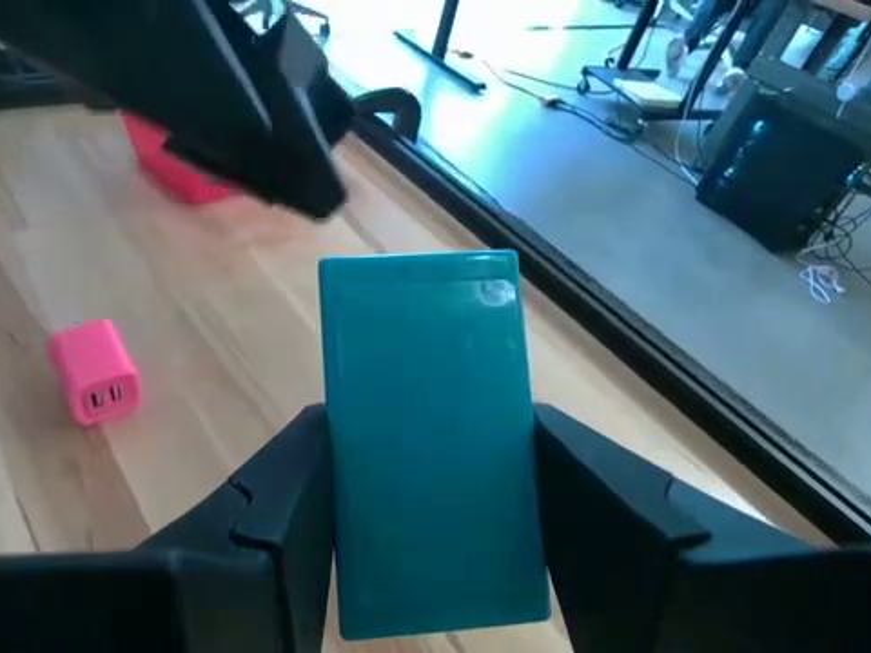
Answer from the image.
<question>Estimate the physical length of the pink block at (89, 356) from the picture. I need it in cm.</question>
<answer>From one end to the other, the pink block at (89, 356) is roughly 5.1 centimetres.</answer>
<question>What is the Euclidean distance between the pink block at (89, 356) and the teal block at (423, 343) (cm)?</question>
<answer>The real-world distance between the pink block at (89, 356) and the teal block at (423, 343) is approximately 24.6 centimetres.</answer>
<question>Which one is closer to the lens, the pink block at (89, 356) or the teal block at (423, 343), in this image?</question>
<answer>In this photo, of the pink block at (89, 356) and the teal block at (423, 343), the one closer to the camera is the teal block.</answer>
